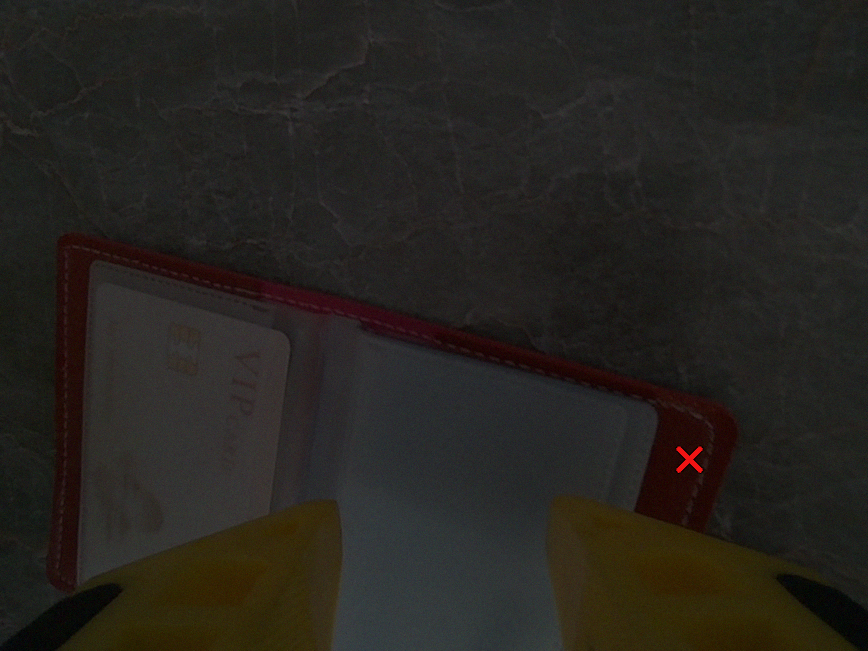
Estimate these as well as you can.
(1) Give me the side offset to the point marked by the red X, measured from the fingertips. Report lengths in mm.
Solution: 48 to the right
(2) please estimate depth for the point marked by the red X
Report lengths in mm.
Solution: 101
